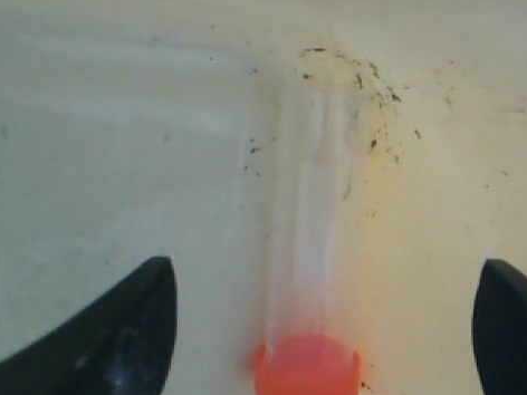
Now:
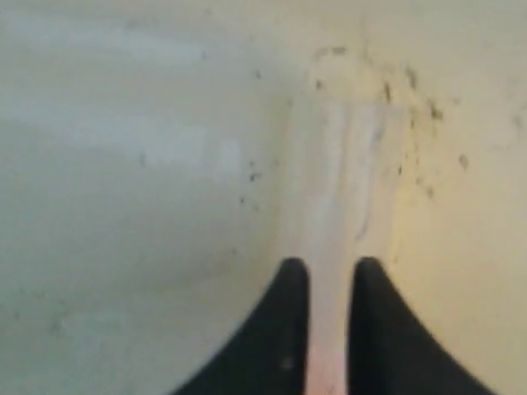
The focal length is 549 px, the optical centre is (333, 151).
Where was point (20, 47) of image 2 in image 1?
[77, 56]
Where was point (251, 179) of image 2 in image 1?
[252, 151]
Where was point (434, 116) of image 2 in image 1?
[394, 99]
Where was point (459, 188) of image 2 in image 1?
[413, 154]
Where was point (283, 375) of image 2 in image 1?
on the gripper
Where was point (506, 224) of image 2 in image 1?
[445, 181]
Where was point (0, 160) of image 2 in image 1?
[65, 138]
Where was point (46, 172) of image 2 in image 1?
[98, 147]
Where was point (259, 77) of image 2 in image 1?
[256, 72]
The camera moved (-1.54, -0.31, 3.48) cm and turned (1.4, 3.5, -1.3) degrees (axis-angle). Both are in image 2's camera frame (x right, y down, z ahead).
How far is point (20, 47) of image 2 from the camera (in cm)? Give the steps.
Match in image 1: (77, 56)
Lens distortion: small
With the camera's turn undone = (77, 56) rotated by (-1.4, -3.5, 1.3) degrees = (38, 61)
Shift in x = 38 − 20 = 18 px
Pixels from centre = 38 − 333 = -295 px
Depth = (focal length × move right − pixels from centre × move ahead) ÷ shift = (549 × (-1.54) − (-295) × 3.48) ÷ 18 = (-845.46 − (-1026.6)) ÷ 18 = 181.14 ÷ 18 = 10.1 cm
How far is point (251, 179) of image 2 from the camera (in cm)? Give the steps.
Match in image 1: (252, 151)
Lens distortion: small
With the camera's turn undone = (252, 151) rotated by (-1.4, -3.5, 1.3) degrees = (217, 162)
Shift in x = 217 − 251 = -34 px
Pixels from centre = 217 − 333 = -116 px
Depth = (focal length × move right − pixels from centre × move ahead) ÷ shift = (549 × (-1.54) − (-116) × 3.48) ÷ (-34) = (-845.46 − (-403.68)) ÷ (-34) = -441.78 ÷ (-34) = 13.0 cm
